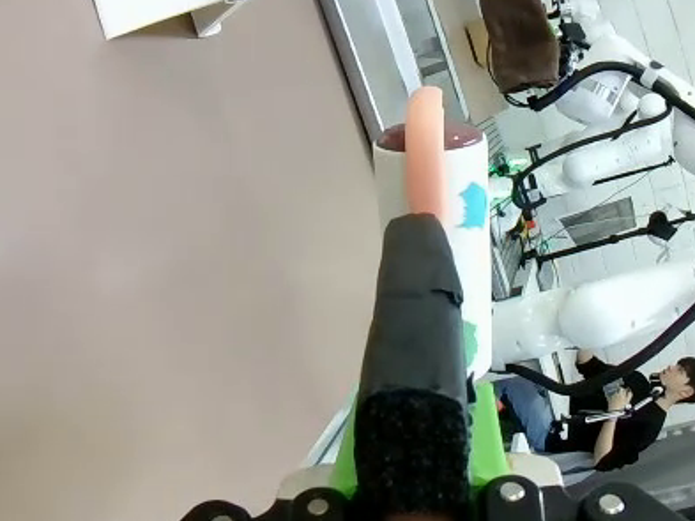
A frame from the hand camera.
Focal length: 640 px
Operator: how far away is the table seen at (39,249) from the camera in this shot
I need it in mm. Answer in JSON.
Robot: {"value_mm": 320}
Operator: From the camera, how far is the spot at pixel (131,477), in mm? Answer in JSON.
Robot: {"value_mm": 338}
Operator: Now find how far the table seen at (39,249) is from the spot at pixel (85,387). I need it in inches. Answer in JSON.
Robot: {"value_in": 3.1}
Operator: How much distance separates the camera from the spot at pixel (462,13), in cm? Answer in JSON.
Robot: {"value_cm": 268.0}
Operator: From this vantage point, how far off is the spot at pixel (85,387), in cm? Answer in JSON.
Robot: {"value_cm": 32.6}
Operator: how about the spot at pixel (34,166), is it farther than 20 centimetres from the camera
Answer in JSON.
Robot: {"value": true}
